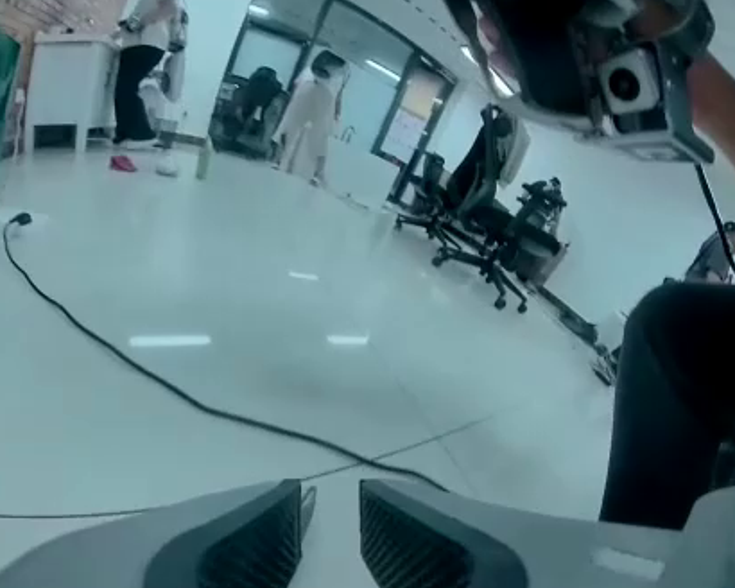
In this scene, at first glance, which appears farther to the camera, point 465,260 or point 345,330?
point 465,260

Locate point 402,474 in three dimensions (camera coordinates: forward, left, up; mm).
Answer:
(296, -51, -225)

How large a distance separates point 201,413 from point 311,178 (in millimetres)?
3332

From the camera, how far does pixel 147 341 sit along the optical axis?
29.7 cm

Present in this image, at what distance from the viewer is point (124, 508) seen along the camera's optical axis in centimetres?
12.8

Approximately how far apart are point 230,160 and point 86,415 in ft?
9.99

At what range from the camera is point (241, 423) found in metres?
0.26

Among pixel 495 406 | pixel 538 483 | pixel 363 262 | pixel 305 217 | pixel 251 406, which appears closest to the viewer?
pixel 251 406

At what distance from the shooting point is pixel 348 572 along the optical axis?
0.17 meters

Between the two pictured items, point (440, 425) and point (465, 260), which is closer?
point (440, 425)

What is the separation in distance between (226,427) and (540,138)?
5.03 meters

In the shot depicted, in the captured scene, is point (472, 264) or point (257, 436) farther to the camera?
point (472, 264)

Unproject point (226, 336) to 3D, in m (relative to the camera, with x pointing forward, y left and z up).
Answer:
(0.379, 0.217, -0.060)

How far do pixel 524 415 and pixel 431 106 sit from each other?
5.28 meters

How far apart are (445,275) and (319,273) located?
903mm

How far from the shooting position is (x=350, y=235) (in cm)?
130.1

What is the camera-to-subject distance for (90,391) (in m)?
0.20

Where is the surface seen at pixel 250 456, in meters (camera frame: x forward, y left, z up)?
(0.234, 0.122, -0.169)

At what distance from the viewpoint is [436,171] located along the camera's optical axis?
89.90 inches

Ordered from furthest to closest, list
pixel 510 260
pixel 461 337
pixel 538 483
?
pixel 510 260 → pixel 461 337 → pixel 538 483

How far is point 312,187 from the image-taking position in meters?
2.55

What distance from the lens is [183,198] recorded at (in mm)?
914

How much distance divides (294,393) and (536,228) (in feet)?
4.83
